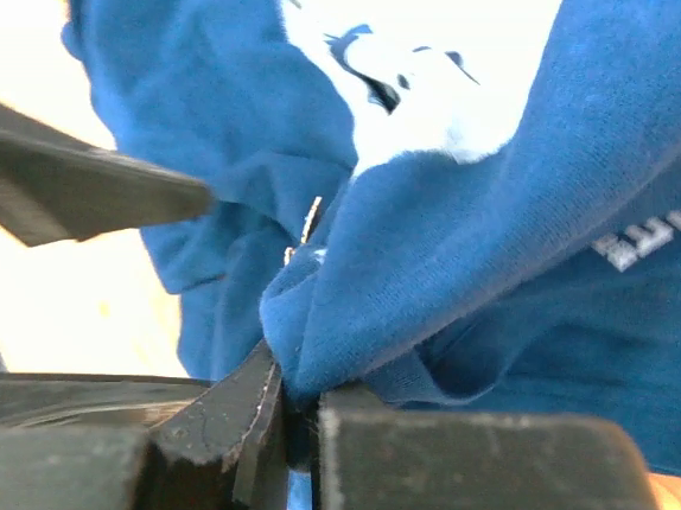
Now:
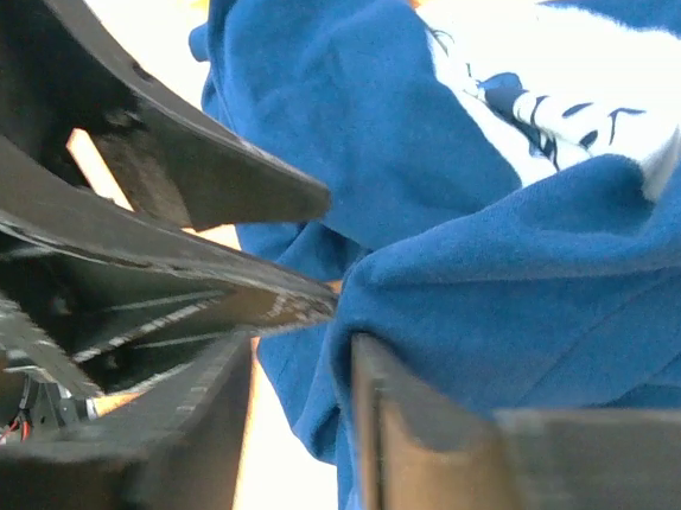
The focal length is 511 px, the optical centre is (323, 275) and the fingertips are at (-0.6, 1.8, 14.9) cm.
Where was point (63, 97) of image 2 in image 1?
out of view
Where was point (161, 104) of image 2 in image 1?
out of view
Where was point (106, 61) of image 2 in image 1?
out of view
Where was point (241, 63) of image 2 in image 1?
[109, 56]
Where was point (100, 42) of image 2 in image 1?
out of view
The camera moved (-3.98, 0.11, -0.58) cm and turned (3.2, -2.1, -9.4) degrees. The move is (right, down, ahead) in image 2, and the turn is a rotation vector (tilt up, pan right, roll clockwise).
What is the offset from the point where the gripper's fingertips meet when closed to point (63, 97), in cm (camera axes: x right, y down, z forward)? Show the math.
In image 1: out of view, so can't triangulate
Depth ≈ 16.3 cm
Right of the camera = (x - centre x) · depth / focal length = (63 - 323) · 16.3 / 511 = -8.3 cm
Down from the camera = (y - centre y) · depth / focal length = (97 - 275) · 16.3 / 511 = -5.7 cm
From the fingertips = (right, down, depth) - fingertips = (-8.3, -5.7, 16.3) - (-0.6, 1.8, 14.9) = (-7.7, -7.5, 1.4) cm
Between the fingers? no
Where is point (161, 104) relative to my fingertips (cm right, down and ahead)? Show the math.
In image 1: out of view, so can't triangulate
Depth ≈ 16.5 cm
Right of the camera = (x - centre x) · depth / focal length = (161 - 323) · 16.5 / 511 = -5.2 cm
Down from the camera = (y - centre y) · depth / focal length = (104 - 275) · 16.5 / 511 = -5.5 cm
From the fingertips = (right, down, depth) - fingertips = (-5.2, -5.5, 16.5) - (-0.6, 1.8, 14.9) = (-4.6, -7.3, 1.6) cm
Between the fingers? no
